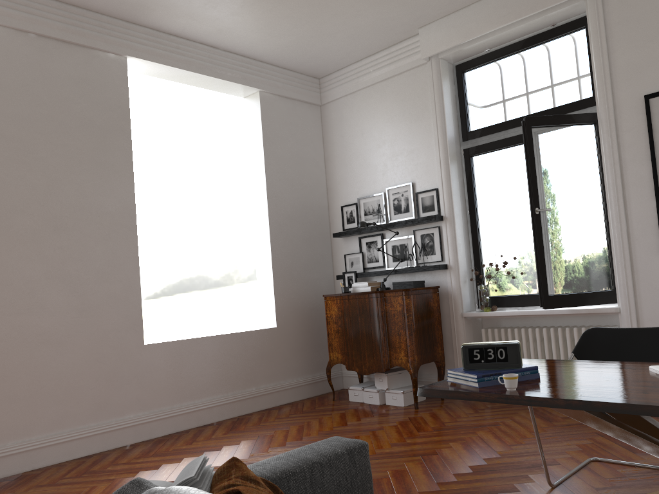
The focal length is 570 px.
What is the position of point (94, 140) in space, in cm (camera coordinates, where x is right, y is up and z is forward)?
(-215, 109, 522)

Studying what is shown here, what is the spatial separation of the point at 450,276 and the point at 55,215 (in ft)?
12.7

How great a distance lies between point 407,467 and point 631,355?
1613 millimetres

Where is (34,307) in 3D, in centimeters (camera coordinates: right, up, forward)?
(-244, -39, 472)

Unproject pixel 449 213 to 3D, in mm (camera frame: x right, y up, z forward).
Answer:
(1278, 492, 6075)

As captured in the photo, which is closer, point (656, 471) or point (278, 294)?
point (656, 471)

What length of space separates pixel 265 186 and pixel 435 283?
224cm

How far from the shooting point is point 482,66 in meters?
6.12

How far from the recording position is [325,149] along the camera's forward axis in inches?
291

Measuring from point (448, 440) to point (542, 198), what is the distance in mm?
2316

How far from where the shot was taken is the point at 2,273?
4.58 m

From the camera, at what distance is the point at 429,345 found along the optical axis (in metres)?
5.89

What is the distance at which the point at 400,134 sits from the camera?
257 inches

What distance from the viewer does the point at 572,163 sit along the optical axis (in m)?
5.21

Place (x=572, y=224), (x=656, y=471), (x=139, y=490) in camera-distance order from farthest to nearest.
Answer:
(x=572, y=224) > (x=656, y=471) > (x=139, y=490)

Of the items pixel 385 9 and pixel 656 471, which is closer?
pixel 656 471

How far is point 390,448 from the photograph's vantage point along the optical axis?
440 centimetres

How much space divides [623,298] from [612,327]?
0.38 metres

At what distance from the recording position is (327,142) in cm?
734

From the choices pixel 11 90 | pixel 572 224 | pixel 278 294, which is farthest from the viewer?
pixel 278 294

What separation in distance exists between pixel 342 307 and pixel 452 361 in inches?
51.6

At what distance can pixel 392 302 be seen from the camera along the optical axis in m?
5.84

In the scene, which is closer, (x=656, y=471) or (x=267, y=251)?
(x=656, y=471)
